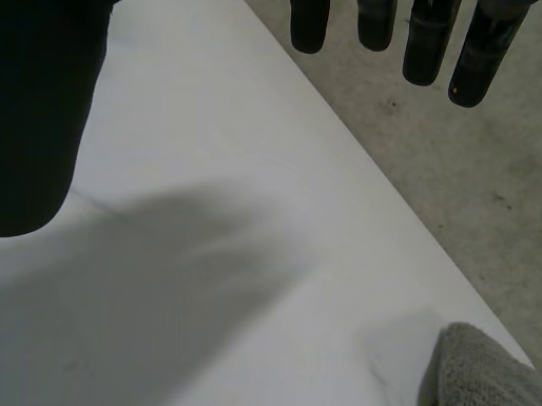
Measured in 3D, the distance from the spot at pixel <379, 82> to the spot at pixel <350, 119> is 7.0 cm.
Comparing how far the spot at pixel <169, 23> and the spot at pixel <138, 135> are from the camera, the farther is the spot at pixel <169, 23>.
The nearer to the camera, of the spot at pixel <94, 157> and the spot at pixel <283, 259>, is the spot at pixel <94, 157>.
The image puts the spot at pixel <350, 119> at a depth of 65.1 cm.
